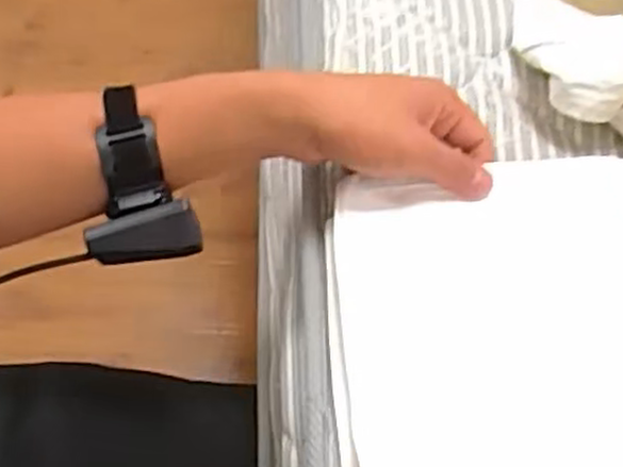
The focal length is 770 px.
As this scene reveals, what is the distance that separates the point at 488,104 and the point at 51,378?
1.321 ft

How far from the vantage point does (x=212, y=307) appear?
4.462 ft

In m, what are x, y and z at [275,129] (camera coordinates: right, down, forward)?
(-0.024, -0.062, 0.483)

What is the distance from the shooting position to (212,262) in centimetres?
137.7

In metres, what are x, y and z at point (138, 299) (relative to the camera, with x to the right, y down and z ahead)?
(-0.312, 0.119, 1.360)

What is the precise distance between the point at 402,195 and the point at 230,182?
0.887m

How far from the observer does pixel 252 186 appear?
1.379m

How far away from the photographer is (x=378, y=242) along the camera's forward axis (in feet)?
1.667

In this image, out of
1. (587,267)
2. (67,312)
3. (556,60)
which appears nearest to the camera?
(587,267)

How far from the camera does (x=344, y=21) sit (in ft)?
2.065

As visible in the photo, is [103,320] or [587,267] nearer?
[587,267]

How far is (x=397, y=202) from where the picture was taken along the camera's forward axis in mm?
517

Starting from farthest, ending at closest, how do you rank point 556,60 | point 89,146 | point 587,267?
point 556,60
point 587,267
point 89,146

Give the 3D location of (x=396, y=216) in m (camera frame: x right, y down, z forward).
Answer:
(0.052, -0.009, 0.513)

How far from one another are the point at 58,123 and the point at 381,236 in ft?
0.704

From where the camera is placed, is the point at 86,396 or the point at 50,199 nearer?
the point at 50,199

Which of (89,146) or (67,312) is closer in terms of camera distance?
(89,146)

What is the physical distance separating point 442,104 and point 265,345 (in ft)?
0.925

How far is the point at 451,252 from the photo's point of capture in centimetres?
51.4

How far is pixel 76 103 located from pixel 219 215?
925 millimetres

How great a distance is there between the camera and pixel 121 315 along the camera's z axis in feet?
4.430

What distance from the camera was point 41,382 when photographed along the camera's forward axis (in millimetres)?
607

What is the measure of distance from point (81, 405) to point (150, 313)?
30.03 inches
